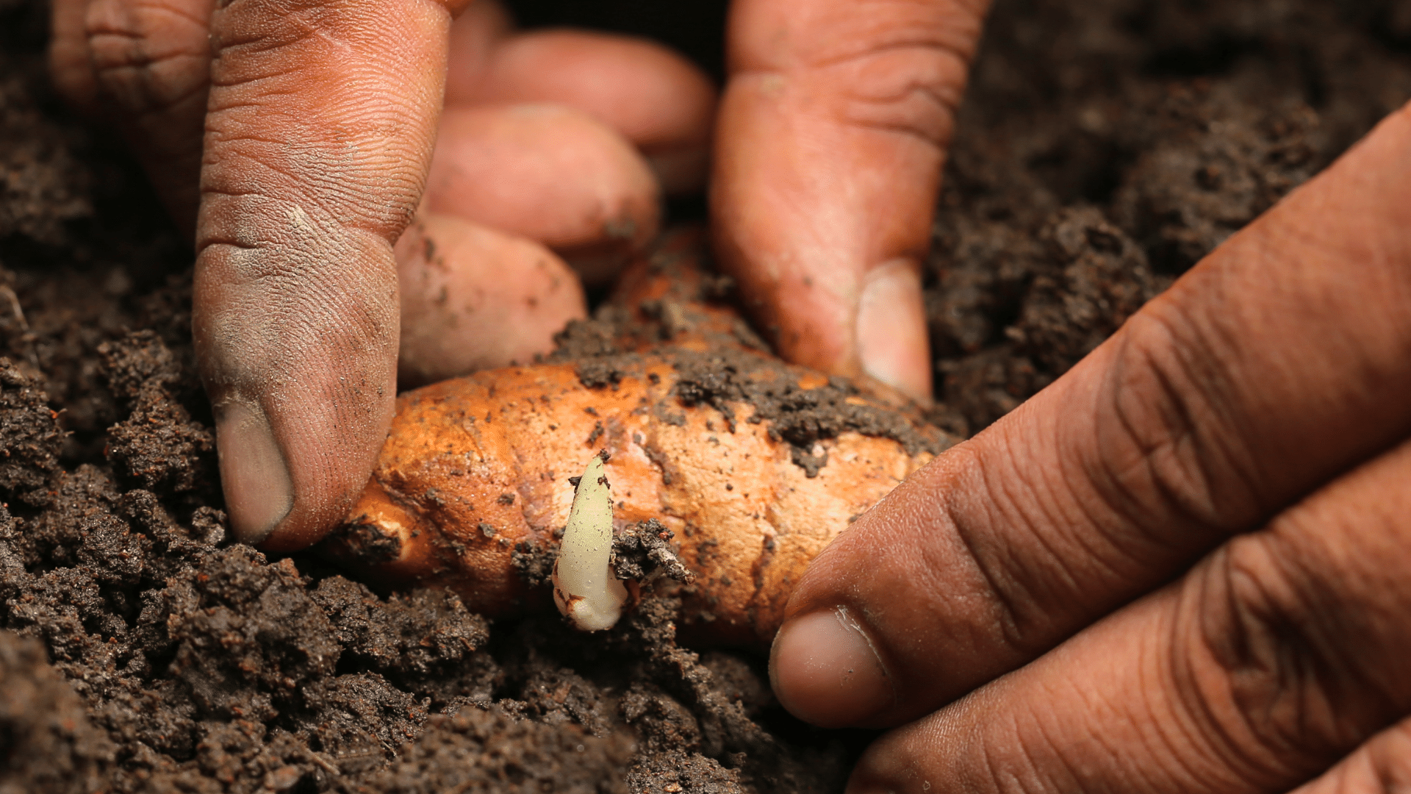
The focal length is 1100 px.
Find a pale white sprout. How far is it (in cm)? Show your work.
Position in the image: (589, 557)
Edge pixels: (587, 631), (594, 455)
Apparent size = √((594 - 587)² + (631 - 455)²) = 176 px
Actual size ≈ 1.6 cm
Depth = focal length × actual size / apparent size = 1100 × 1.6 / 176 = 10.0 cm
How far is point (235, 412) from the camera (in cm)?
10.3
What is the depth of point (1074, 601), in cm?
9.2
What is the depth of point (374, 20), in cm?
10.3
